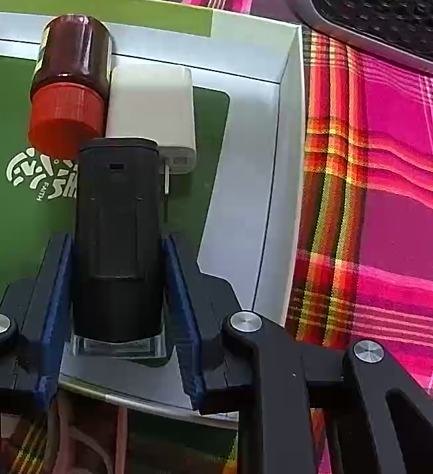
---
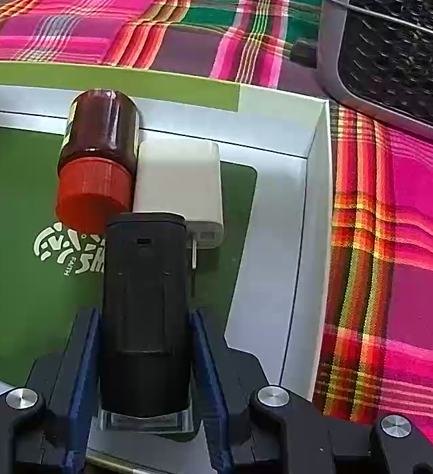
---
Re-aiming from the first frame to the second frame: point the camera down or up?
up

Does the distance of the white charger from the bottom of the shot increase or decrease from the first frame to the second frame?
decrease

